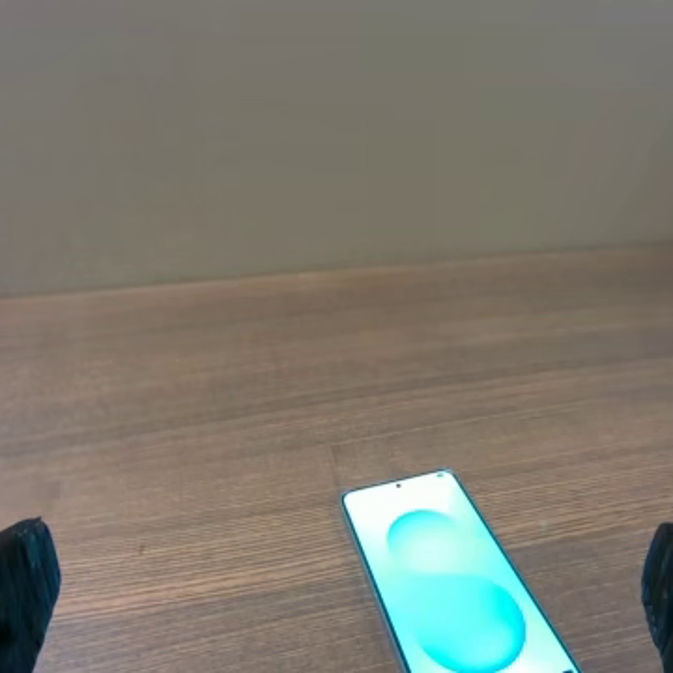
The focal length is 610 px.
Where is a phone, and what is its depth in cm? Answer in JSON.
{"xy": [468, 625], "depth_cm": 27.0}
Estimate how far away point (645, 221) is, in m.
0.699
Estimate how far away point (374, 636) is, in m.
0.272
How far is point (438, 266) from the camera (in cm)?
64.7
